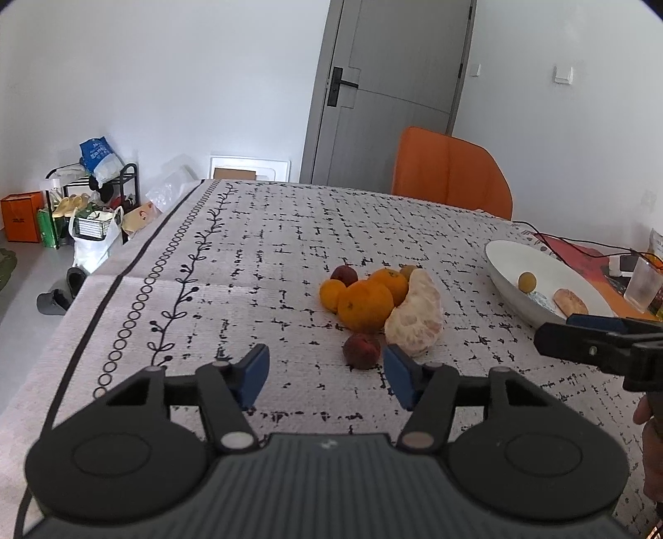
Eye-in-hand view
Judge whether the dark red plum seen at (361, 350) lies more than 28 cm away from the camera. Nope.
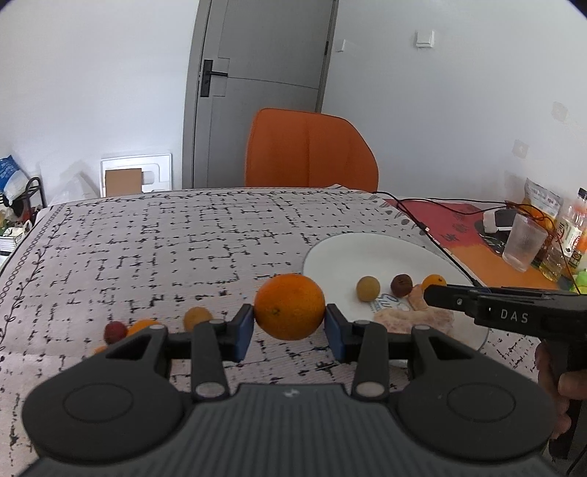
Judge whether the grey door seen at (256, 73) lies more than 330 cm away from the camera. Nope.
